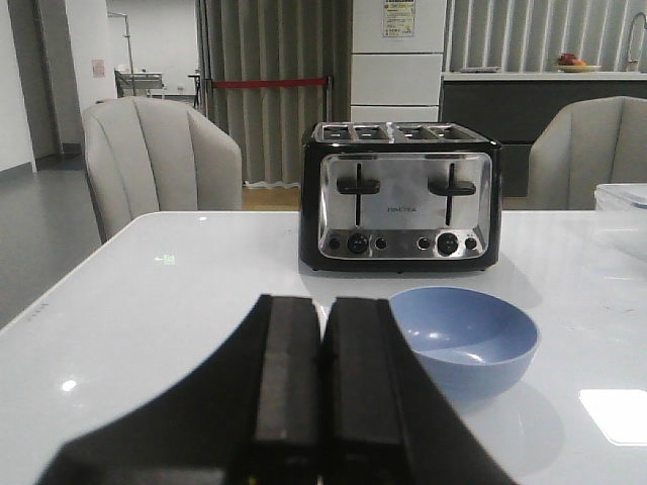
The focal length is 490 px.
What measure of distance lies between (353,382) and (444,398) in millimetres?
15

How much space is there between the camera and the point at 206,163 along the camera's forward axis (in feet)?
5.37

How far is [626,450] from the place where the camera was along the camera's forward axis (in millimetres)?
363

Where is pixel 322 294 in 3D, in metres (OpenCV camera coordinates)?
(-0.002, 0.091, 0.604)

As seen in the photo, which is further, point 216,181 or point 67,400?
point 216,181

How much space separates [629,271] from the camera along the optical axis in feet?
2.21

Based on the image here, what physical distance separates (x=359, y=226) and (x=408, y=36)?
2.88 metres

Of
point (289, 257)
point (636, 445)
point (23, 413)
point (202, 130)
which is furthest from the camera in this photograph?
point (202, 130)

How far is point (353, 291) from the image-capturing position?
0.61m

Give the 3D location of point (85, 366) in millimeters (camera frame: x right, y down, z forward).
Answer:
(-222, 136, 464)

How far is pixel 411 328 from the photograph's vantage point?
47.9 cm

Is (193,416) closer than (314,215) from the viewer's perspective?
Yes

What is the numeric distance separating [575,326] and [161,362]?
1.401 feet

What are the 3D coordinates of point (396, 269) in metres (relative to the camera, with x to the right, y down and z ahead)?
(0.095, 0.064, 0.648)

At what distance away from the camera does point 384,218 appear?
63.4cm

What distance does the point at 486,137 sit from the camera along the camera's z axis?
64.8 centimetres

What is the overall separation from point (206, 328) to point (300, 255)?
0.18 metres

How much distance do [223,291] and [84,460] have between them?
56.4 cm

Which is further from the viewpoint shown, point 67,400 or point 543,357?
point 543,357

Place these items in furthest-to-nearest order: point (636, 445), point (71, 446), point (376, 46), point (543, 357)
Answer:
point (376, 46)
point (543, 357)
point (636, 445)
point (71, 446)

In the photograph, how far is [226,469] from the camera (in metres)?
0.06

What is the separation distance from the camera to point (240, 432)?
0.07 m

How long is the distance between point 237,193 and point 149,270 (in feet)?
3.35
